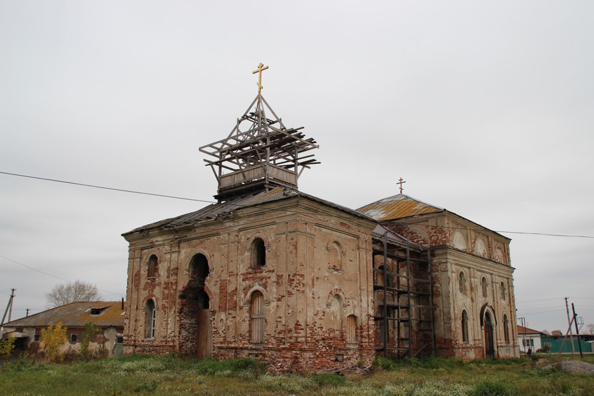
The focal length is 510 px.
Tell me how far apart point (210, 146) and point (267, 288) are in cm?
970

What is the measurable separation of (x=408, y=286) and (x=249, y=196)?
8.56 meters

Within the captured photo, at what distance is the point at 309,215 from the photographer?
18.4 meters

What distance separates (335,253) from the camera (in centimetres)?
1953

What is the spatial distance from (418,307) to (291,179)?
9295 millimetres

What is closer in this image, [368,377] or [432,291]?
[368,377]

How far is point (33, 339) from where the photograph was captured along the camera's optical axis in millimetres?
36281

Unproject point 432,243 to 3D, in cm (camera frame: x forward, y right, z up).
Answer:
(2656, 711, -238)

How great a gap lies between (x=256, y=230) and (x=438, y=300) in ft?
37.8

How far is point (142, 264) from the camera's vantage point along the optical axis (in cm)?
2370

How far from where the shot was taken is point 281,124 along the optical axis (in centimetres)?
2436

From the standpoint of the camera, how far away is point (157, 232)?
2309 cm

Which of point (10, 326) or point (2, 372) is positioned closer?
point (2, 372)

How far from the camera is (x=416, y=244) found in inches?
1043

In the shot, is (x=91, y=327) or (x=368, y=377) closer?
(x=368, y=377)

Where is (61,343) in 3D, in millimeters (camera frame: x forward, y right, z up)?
(32812, -15215, -9377)

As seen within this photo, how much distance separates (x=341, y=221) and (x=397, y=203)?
37.8 ft

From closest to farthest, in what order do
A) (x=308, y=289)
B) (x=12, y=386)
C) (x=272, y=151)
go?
(x=12, y=386), (x=308, y=289), (x=272, y=151)

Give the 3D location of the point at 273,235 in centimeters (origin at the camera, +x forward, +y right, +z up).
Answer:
(1867, -85, -138)

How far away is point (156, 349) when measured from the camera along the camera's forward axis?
21781mm

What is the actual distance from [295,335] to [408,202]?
1532cm

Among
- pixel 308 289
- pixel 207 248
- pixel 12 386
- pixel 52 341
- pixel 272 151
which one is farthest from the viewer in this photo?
pixel 52 341

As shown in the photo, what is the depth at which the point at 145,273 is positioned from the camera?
926 inches
